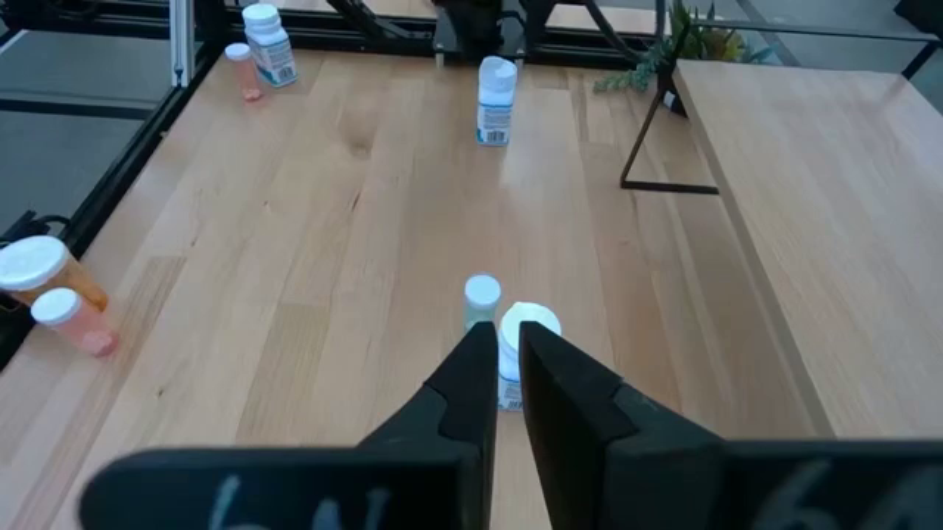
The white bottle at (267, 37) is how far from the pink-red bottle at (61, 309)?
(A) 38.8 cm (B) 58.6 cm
(A)
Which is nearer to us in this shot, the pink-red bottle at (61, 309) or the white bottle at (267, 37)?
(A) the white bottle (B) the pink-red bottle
(B)
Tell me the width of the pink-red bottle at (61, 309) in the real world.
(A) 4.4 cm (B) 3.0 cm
(B)
